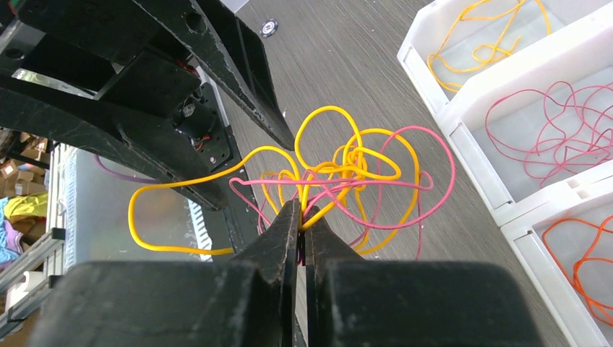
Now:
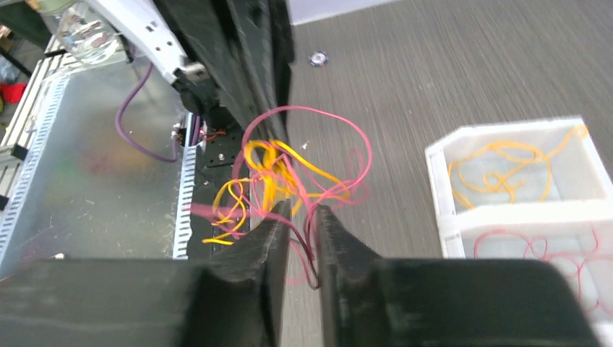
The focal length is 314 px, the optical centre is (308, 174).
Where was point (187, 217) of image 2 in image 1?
[203, 228]
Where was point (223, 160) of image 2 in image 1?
[215, 162]
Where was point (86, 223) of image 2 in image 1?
hidden
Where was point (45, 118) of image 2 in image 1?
[69, 197]
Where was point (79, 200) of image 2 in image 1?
[115, 253]
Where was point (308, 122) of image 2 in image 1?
[279, 91]
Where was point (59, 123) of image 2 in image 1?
[80, 195]
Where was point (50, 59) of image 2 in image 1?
[58, 147]
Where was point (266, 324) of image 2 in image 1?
on the gripper
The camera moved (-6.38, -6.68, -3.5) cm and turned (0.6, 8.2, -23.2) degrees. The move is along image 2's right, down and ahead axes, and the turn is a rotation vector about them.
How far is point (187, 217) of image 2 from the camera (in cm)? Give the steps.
Same point in image 1: (203, 228)
Lens distortion: small
Corrected for the turn = (203, 228) rotated by (-0.6, -8.2, 23.2) degrees = (136, 177)
Shift in x = 136 - 187 = -51 px
Pixels from centre = 136 - 308 = -172 px
Depth = (focal length * move right - pixels from centre * move ahead) / shift = (314 * (-6.38) - (-172) * (-3.5)) / (-51) = (-2003.32 - 602) / (-51) = -2605.32 / (-51) = 51.1 cm
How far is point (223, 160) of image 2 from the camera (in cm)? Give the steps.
Same point in image 1: (215, 162)
Lens distortion: small
Corrected for the turn = (215, 162) rotated by (-0.6, -8.2, 23.2) degrees = (178, 118)
Shift in x = 178 - 223 = -45 px
Pixels from centre = 178 - 308 = -130 px
Depth = (focal length * move right - pixels from centre * move ahead) / shift = (314 * (-6.38) - (-130) * (-3.5)) / (-45) = (-2003.32 - 455) / (-45) = -2458.32 / (-45) = 54.6 cm
